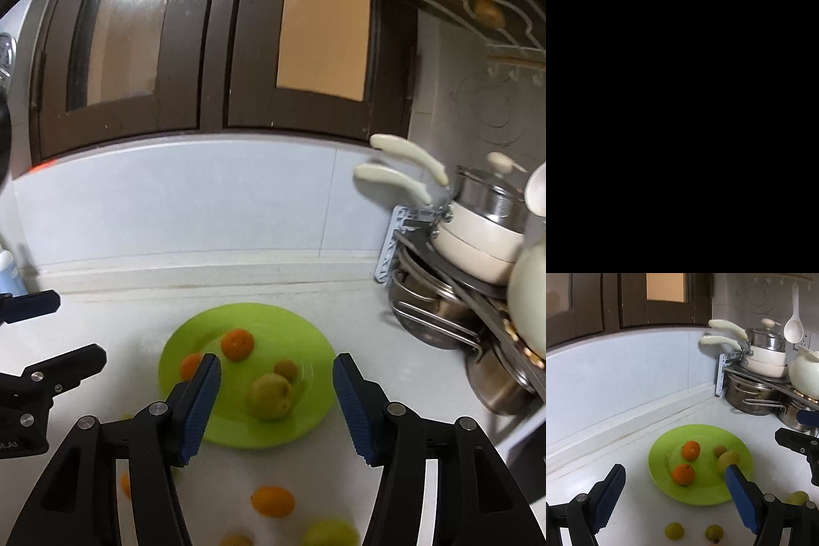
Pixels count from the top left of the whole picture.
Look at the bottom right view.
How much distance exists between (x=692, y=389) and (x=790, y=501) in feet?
1.40

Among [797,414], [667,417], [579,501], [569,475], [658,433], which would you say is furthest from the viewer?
[667,417]

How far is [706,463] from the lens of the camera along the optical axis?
0.31 meters

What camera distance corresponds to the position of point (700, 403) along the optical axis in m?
0.55

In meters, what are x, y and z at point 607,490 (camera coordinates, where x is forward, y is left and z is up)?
(0.074, 0.043, -0.046)

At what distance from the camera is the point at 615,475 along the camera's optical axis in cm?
9.0

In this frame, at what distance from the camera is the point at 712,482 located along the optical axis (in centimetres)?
27.1

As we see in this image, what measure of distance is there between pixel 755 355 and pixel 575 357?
476 mm

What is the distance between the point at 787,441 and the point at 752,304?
541mm

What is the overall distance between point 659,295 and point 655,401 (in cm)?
32.8

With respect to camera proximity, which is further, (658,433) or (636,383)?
(658,433)

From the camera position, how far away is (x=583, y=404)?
294 mm

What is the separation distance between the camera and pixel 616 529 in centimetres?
18.3

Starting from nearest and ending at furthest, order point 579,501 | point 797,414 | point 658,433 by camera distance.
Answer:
point 579,501 < point 797,414 < point 658,433

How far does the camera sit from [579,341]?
275mm

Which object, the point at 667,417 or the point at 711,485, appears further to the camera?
the point at 667,417

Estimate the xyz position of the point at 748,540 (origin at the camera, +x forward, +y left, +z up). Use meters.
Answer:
(0.168, -0.112, -0.206)

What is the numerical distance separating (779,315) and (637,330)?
48.3 cm

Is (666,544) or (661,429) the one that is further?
(661,429)

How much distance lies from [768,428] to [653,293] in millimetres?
532

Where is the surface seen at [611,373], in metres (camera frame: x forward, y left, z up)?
(0.315, 0.156, 0.082)

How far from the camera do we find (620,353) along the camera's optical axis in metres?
0.31

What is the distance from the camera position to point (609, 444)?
1.179 feet
